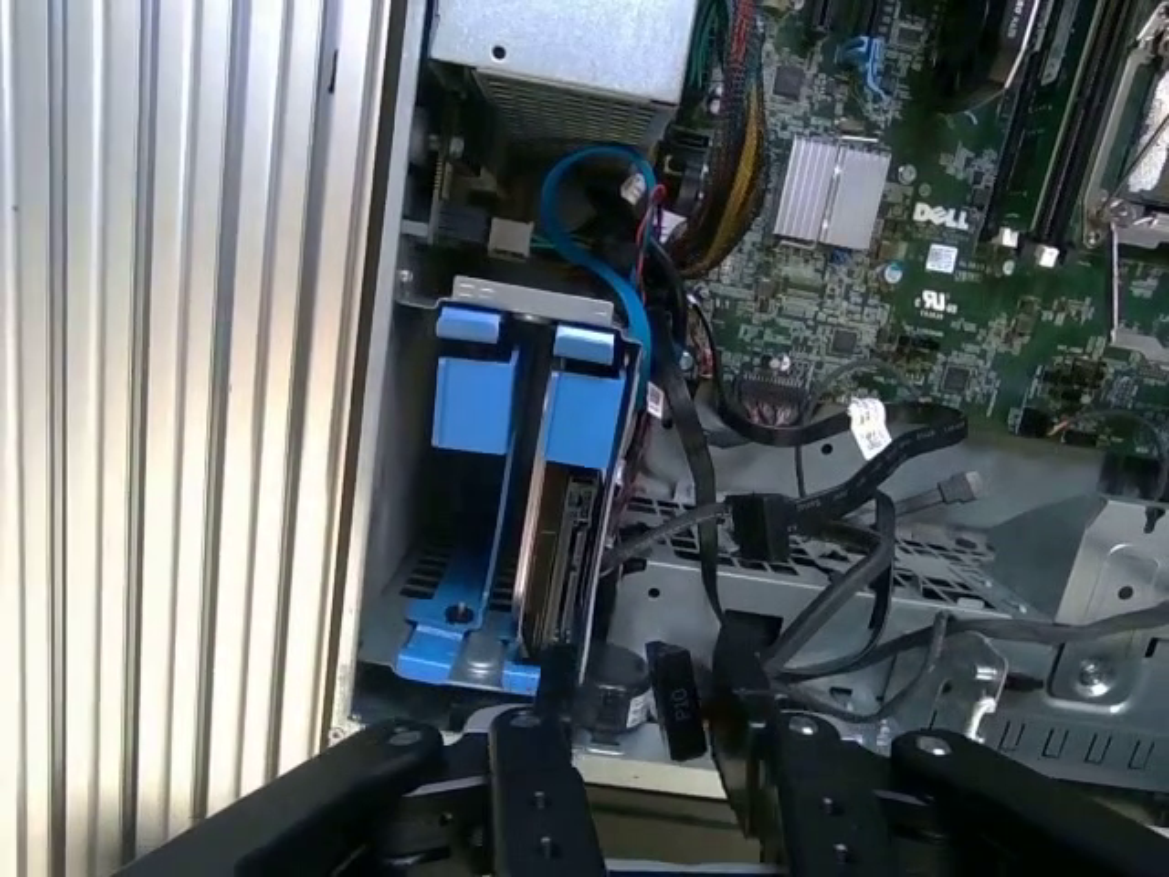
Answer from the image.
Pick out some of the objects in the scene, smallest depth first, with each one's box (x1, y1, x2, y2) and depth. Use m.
black cable: [603, 502, 729, 574]; 0.226 m
black cable: [650, 312, 723, 619]; 0.237 m
black cable: [773, 612, 952, 724]; 0.239 m
black cable: [853, 601, 1169, 671]; 0.243 m
blue cable: [539, 146, 658, 404]; 0.251 m
black cable: [648, 236, 689, 347]; 0.254 m
black cable: [760, 491, 895, 674]; 0.277 m
black cable: [776, 566, 893, 680]; 0.279 m
silver heatsink: [774, 137, 891, 250]; 0.313 m
green motherboard: [703, 2, 1169, 437]; 0.331 m
corrugated metal panel: [0, 0, 389, 877]; 0.333 m
black cable: [712, 349, 966, 448]; 0.338 m

